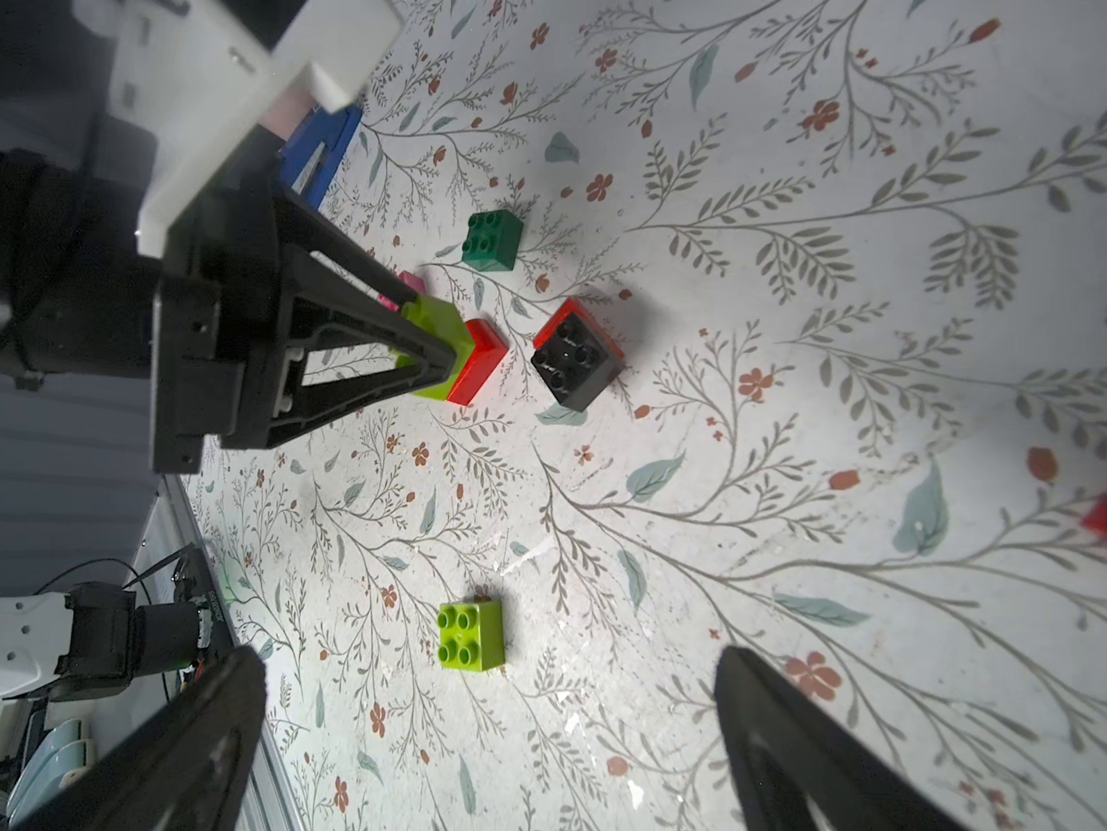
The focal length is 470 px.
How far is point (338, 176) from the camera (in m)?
0.505
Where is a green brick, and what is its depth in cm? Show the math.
Location: (471, 647)
Edges: (440, 636), (502, 636)
Apparent span = 502 - 440 = 62 px
True span ≈ 3.6 cm
Distance = focal length × true span / apparent span = 470 × 3.6 / 62 = 27.3 cm
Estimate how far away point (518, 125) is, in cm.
33.5
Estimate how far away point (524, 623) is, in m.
0.259
